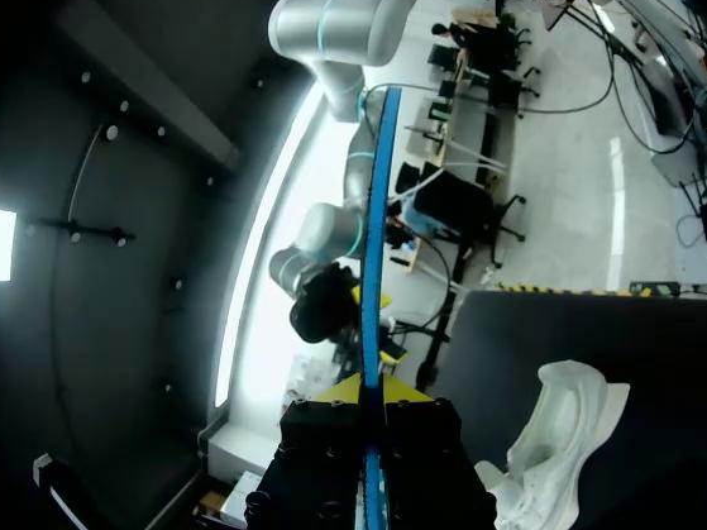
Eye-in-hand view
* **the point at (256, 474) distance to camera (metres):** 2.44
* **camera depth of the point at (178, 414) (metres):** 2.80
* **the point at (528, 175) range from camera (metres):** 1.90
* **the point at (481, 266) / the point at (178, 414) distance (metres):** 4.42
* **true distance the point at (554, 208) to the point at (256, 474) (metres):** 4.18
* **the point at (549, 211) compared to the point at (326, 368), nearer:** point at (549, 211)
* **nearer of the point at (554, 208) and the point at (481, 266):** point at (554, 208)
